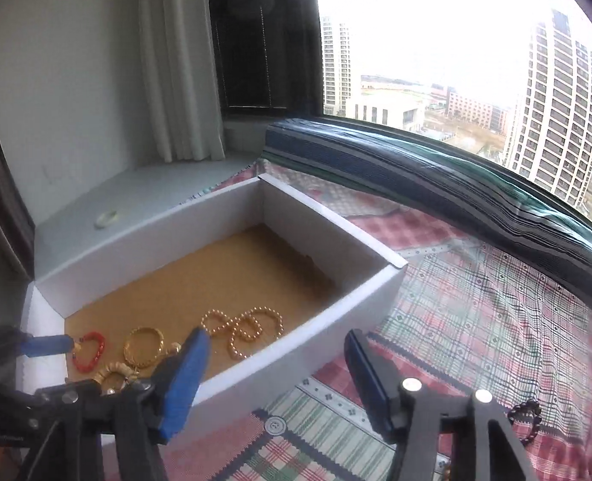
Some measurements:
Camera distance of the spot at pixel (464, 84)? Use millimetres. 464 millimetres from the camera.
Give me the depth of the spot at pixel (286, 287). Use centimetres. I'd estimate 38.6 centimetres.
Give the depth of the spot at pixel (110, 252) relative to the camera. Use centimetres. About 34.0 centimetres.
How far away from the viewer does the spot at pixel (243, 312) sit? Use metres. 0.348 metres from the camera.
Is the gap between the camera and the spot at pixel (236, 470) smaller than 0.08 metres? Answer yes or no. no
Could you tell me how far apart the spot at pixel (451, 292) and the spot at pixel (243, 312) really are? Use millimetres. About 328 millimetres.
